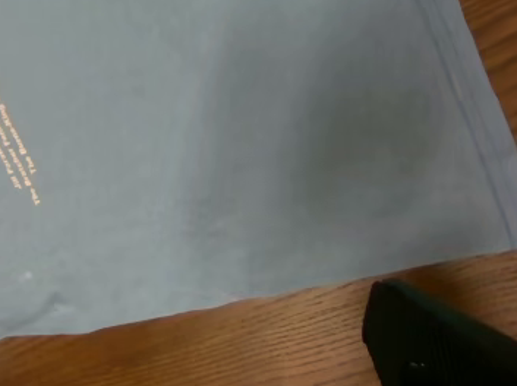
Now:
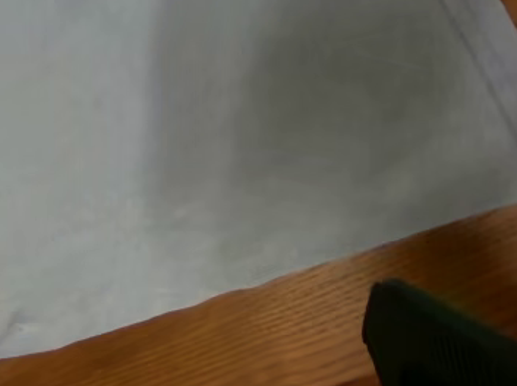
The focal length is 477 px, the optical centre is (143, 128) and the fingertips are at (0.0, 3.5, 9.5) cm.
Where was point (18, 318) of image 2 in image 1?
[56, 298]
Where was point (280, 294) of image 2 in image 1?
[288, 315]
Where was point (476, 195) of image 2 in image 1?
[460, 245]
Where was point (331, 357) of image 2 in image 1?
[324, 378]
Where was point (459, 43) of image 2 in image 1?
[462, 121]
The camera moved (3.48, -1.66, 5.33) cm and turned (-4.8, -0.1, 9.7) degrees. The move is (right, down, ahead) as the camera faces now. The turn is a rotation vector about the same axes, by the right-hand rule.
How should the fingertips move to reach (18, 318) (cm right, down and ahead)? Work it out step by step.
Same point in image 1: (56, 298)
Lens distortion: small
Corrected for the turn = (56, 298) rotated by (4.8, 0.1, -9.7) degrees = (85, 266)
Shift in x = 85 - 18 = 67 px
Pixels from centre = 85 - 143 = -58 px
Depth = (focal length · move right - pixels from centre · move ahead) / shift = (477 · 3.48 - (-58) · 5.33) / 67 = (1659.96 - (-309.14)) / 67 = 1969.1 / 67 = 29.4 cm
Right of the camera = (x - centre x) · depth / focal length = (18 - 143) · 29.4 / 477 = -7.7 cm
Down from the camera = (y - centre y) · depth / focal length = (318 - 128) · 29.4 / 477 = 11.7 cm
Offset = (right, down, depth) - fingertips = (-7.7, 11.7, 29.4) - (0.0, 3.5, 9.5) = (-7.7, 8.2, 19.9) cm
Is that point where the fingertips would close? no
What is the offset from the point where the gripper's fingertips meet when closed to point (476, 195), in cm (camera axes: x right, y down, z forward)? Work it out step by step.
Same point in image 1: (460, 245)
Lens distortion: small
Corrected for the turn = (460, 245) rotated by (4.8, 0.1, -9.7) degrees = (469, 150)
Shift in y = 150 - 195 = -45 px
Pixels from centre = 150 - 128 = 22 px
Depth = (focal length · move down - pixels from centre · move ahead) / shift = (477 · (-1.66) - 22 · 5.33) / (-45) = (-791.82 - 117.26) / (-45) = -909.08 / (-45) = 20.2 cm
Right of the camera ≈ 14.3 cm
Down from the camera ≈ 2.9 cm
Offset = (right, down, depth) - fingertips = (14.3, 2.9, 20.2) - (0.0, 3.5, 9.5) = (14.3, -0.6, 10.7) cm
Is that point where the fingertips would close? no
